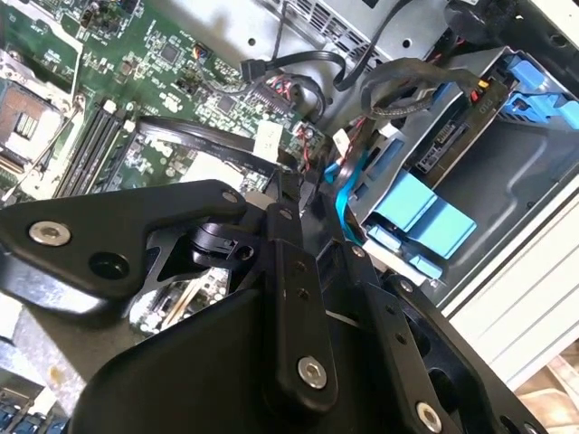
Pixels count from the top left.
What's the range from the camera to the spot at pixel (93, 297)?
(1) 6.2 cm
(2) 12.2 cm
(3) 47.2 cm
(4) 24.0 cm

1

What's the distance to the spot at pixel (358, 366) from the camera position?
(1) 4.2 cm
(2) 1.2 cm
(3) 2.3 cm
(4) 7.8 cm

4

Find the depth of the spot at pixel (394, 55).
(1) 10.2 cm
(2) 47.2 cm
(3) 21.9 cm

3

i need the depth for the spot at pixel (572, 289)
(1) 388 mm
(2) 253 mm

1

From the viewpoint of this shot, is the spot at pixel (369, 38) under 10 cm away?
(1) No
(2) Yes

1

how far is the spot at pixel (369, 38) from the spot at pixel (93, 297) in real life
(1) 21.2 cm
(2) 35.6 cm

1

